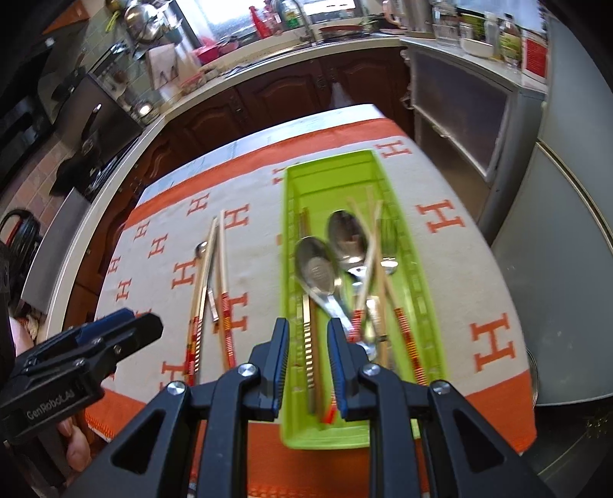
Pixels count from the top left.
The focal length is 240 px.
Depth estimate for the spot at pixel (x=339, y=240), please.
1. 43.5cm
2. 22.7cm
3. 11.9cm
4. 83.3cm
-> 2
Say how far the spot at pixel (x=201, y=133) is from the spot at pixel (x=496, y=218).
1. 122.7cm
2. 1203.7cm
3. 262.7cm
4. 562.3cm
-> 1
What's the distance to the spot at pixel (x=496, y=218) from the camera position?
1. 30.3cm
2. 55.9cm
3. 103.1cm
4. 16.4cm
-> 2
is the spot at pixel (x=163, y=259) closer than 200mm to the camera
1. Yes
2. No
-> 2
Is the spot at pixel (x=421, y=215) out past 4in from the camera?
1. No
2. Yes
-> 2
